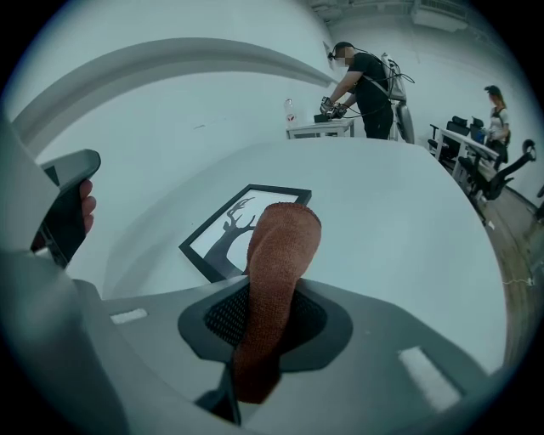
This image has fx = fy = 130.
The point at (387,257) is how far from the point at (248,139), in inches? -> approx. 39.6 inches
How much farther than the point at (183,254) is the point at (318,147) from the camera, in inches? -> approx. 9.9 inches
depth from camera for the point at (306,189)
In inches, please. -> approx. 9.3 inches
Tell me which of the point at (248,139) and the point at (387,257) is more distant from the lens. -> the point at (248,139)
